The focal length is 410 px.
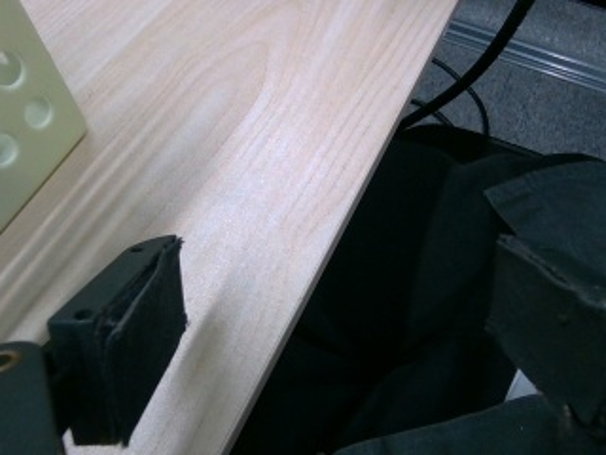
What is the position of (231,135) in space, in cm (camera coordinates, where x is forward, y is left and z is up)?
(14.5, 2.5, 3.2)

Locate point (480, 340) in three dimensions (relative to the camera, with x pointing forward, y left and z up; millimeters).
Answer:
(209, -90, -58)

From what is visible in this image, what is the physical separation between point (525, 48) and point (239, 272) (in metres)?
1.595

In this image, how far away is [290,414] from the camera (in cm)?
20.2

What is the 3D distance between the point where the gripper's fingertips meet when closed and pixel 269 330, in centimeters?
2.9

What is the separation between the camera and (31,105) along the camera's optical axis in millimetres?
118

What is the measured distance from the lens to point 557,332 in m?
0.072

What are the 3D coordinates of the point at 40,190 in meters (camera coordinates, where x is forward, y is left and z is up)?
(0.132, 0.085, 0.012)

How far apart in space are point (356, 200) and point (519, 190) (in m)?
0.157

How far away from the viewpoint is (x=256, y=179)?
0.138m

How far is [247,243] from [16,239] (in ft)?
0.230

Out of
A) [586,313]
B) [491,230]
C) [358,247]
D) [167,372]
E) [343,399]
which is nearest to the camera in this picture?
[586,313]

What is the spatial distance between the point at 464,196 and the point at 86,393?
24.5 centimetres

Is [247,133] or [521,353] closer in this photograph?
[521,353]

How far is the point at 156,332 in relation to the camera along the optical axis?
3.01 inches

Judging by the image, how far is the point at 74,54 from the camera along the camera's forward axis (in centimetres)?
16.1

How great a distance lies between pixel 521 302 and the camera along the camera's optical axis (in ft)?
0.267

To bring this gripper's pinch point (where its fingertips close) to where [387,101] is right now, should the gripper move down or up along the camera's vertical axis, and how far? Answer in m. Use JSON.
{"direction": "up", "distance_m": 0.055}

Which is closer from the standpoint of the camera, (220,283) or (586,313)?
(586,313)

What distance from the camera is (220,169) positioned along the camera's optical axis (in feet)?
0.456

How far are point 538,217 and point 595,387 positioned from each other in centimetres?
19.6

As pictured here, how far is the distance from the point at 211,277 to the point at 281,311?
0.023 metres

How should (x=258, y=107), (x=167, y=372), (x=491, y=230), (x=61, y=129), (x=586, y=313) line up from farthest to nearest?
(x=491, y=230) > (x=258, y=107) > (x=61, y=129) > (x=167, y=372) > (x=586, y=313)

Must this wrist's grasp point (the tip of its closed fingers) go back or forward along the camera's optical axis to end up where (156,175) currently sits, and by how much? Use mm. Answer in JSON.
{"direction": "forward", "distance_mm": 23}

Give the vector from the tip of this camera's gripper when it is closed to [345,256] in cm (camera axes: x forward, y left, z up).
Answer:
(16.0, -1.9, -1.2)

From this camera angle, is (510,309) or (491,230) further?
(491,230)

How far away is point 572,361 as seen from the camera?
0.069 metres
